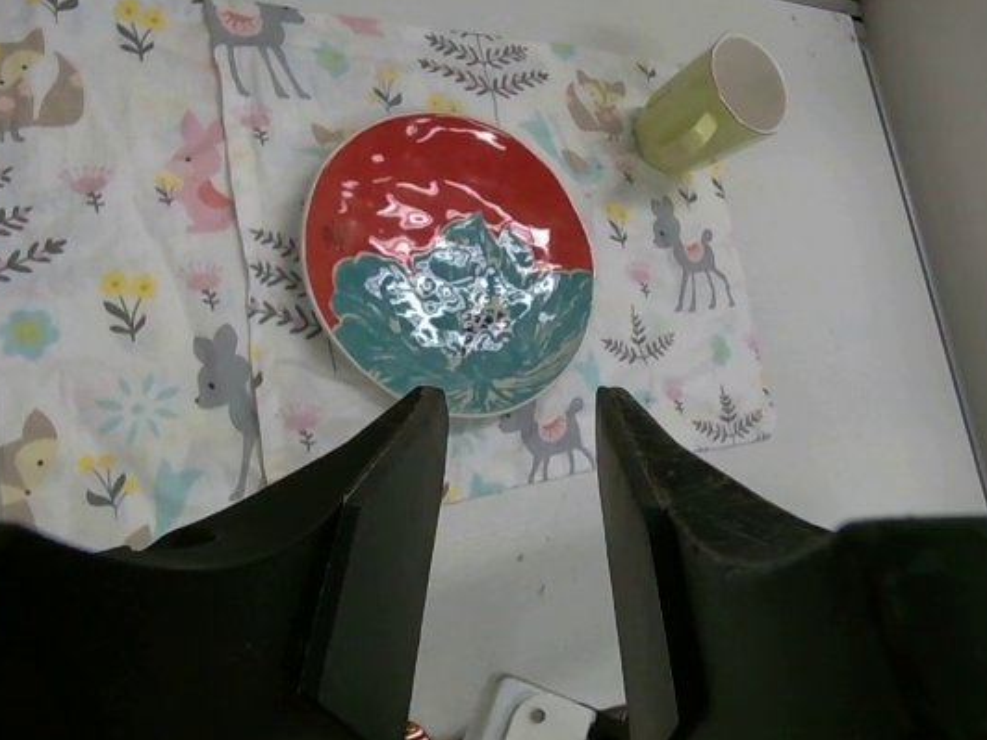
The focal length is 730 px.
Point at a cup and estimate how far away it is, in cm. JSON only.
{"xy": [722, 104], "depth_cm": 53.0}
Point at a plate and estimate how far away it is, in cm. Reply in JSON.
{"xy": [448, 253], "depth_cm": 50.5}
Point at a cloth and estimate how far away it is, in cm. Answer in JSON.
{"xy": [154, 125], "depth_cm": 43.1}
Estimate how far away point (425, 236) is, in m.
0.498
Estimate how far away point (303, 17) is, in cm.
49.6
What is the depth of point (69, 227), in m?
0.396
